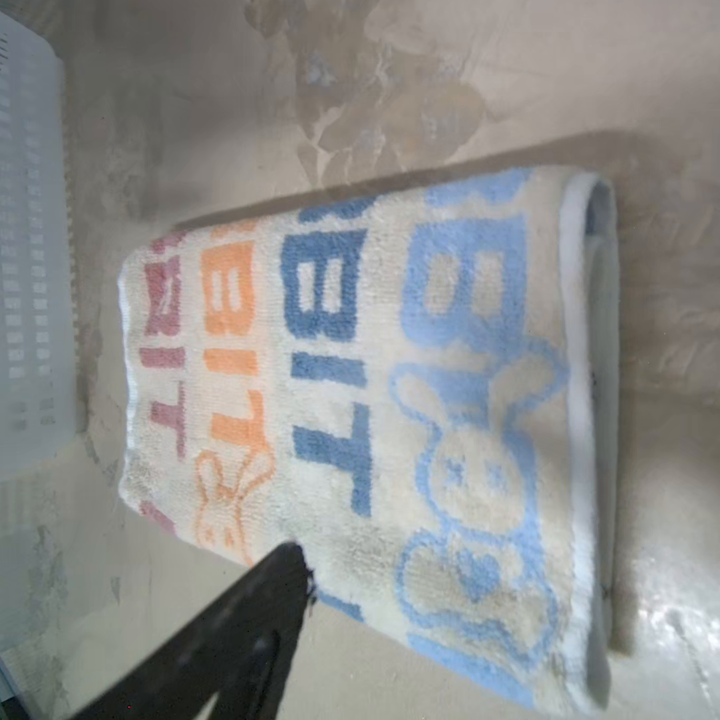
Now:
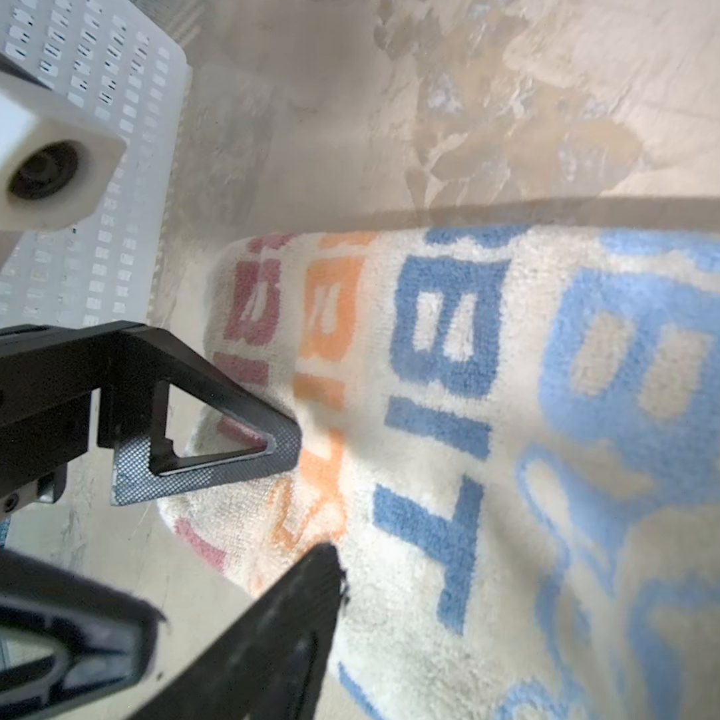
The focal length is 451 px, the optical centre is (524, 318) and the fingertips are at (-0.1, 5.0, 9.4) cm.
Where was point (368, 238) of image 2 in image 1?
[252, 224]
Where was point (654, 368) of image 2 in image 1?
[476, 284]
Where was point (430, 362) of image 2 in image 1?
[314, 318]
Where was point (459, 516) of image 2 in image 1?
[356, 433]
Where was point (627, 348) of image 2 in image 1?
[457, 276]
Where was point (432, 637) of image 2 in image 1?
[350, 524]
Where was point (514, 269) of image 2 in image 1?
[369, 236]
